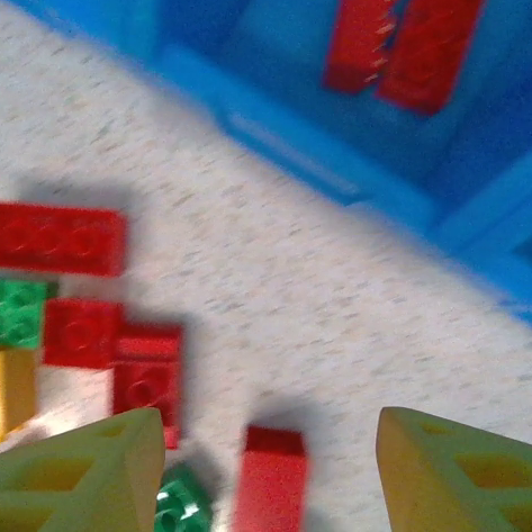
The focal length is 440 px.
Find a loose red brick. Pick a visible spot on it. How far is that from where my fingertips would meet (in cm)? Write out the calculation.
Where the fingertips would meet: at (270, 430), depth: about 9.3 cm
Loose red brick: at (271, 481), depth: about 19.7 cm
Ahead = object depth - fingertip depth = 19.7 - 9.3 = 10.4 cm
Right of the fingertips: about 0.2 cm
Down from the fingertips: about 6.2 cm
Distance = sqrt(ahead^2 + right^2 + down^2) = sqrt(10.4^2 + 0.2^2 + 6.2^2) = 12.1 cm
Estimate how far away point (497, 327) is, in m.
0.229
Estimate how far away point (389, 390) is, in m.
0.229
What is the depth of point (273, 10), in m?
0.225
